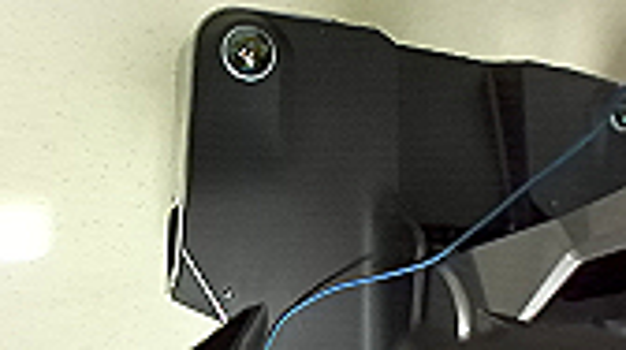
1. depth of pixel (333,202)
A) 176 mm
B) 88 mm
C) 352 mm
C
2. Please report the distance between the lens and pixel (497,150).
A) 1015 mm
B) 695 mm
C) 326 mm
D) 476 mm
D
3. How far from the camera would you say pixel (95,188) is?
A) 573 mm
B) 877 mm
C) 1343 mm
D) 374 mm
A
